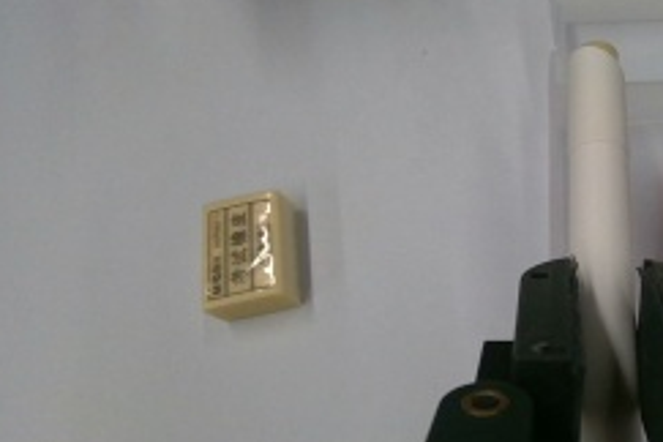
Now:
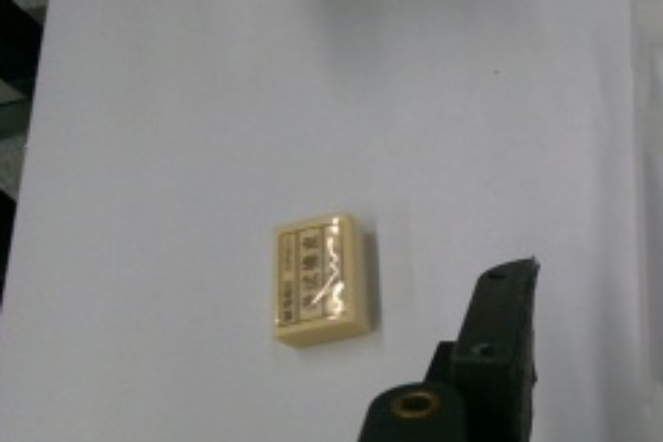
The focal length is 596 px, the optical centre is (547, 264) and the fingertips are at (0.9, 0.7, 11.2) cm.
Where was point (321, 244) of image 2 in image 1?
[249, 221]
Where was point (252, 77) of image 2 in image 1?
[182, 60]
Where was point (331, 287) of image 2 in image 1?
[261, 262]
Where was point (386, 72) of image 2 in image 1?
[315, 54]
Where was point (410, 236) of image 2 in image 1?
[339, 211]
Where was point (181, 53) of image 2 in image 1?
[109, 37]
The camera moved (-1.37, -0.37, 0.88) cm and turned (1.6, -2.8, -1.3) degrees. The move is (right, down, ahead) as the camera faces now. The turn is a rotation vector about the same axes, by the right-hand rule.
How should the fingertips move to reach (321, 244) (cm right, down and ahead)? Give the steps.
In image 1: (249, 221)
Lens distortion: small
With the camera's turn undone = (249, 221) rotated by (-1.6, 2.8, 1.3) degrees = (286, 232)
Disparity in x = 286 - 321 = -35 px
Pixels from centre = 286 - 547 = -261 px
Depth = (focal length * move right - pixels from centre * move ahead) / disparity = (596 * (-1.37) - (-261) * 0.88) / (-35) = (-816.52 - (-229.68)) / (-35) = -586.84 / (-35) = 16.8 cm
Right of the camera = (x - centre x) * depth / focal length = (321 - 547) * 16.8 / 596 = -6.4 cm
Down from the camera = (y - centre y) * depth / focal length = (244 - 264) * 16.8 / 596 = -0.6 cm
Offset = (right, down, depth) - fingertips = (-6.4, -0.6, 16.8) - (0.9, 0.7, 11.2) = (-7.3, -1.3, 5.6) cm
If I closed now, would that point be between the fingertips? no
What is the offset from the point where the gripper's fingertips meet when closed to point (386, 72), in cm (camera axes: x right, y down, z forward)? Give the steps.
In image 1: (315, 54)
Lens distortion: small
With the camera's turn undone = (315, 54) rotated by (-1.6, 2.8, 1.3) degrees = (354, 71)
Disparity in x = 354 - 386 = -32 px
Pixels from centre = 354 - 547 = -193 px
Depth = (focal length * move right - pixels from centre * move ahead) / disparity = (596 * (-1.37) - (-193) * 0.88) / (-32) = (-816.52 - (-169.84)) / (-32) = -646.68 / (-32) = 20.2 cm
Right of the camera = (x - centre x) * depth / focal length = (386 - 547) * 20.2 / 596 = -5.5 cm
Down from the camera = (y - centre y) * depth / focal length = (72 - 264) * 20.2 / 596 = -6.5 cm
Offset = (right, down, depth) - fingertips = (-5.5, -6.5, 20.2) - (0.9, 0.7, 11.2) = (-6.4, -7.2, 9.0) cm
If I closed now, would that point be between the fingertips? no
